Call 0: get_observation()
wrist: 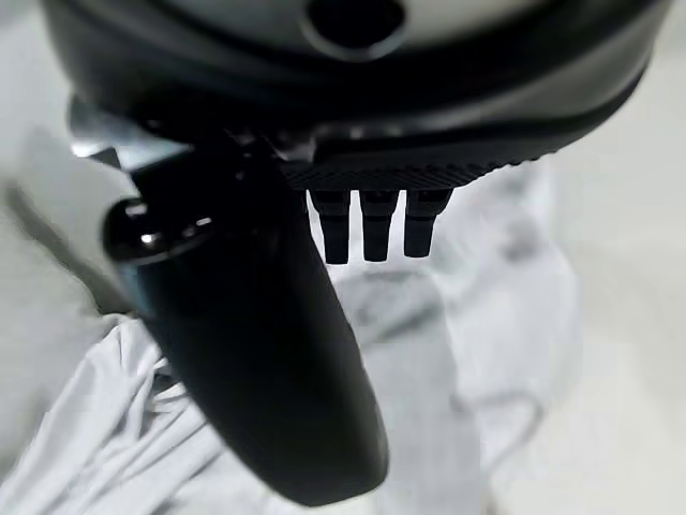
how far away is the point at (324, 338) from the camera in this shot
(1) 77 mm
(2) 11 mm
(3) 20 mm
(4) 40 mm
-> 1
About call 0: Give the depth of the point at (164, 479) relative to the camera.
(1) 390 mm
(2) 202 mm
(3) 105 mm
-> 2
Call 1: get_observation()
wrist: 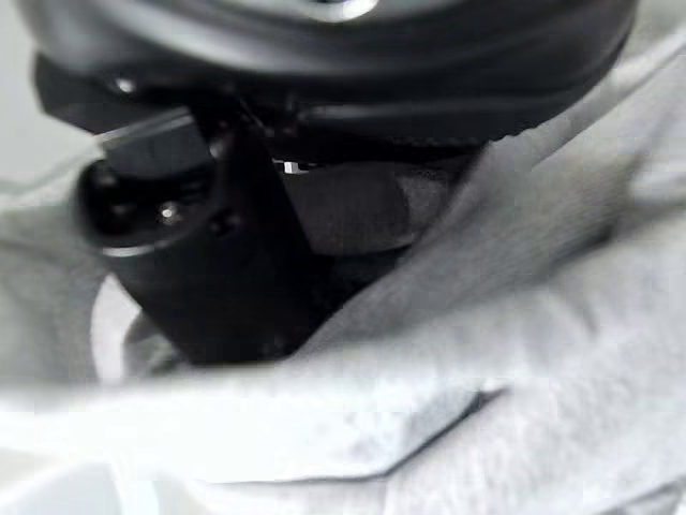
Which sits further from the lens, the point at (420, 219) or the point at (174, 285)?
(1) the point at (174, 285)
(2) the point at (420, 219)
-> 2
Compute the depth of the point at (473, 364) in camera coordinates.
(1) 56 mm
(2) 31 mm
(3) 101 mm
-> 1
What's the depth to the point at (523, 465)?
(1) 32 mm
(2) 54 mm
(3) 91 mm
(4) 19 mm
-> 2
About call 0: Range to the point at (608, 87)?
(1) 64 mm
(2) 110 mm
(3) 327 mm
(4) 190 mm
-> 1
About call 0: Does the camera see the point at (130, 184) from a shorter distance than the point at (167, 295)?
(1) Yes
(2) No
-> 2
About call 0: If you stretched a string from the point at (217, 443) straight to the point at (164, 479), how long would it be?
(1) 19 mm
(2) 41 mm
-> 2
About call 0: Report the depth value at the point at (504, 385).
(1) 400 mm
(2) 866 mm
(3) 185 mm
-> 3
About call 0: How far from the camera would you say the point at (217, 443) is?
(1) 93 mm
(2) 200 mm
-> 2
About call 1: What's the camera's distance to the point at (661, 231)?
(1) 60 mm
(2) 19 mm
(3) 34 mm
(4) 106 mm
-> 1
